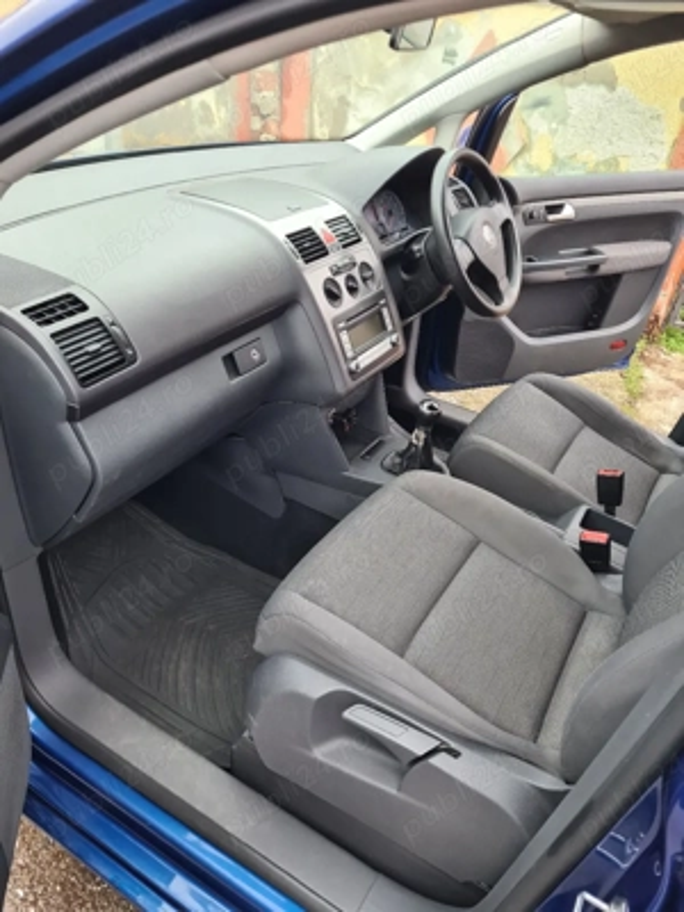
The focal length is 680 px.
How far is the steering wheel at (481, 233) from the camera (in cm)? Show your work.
Endpoints: (475, 152), (475, 313)
True size ≈ 36.2 cm
Size in pixels = 313 − 152 = 161 px
Depth = focal length × true size ÷ size in pixels = 680 × 36.2 ÷ 161 = 152.9 cm
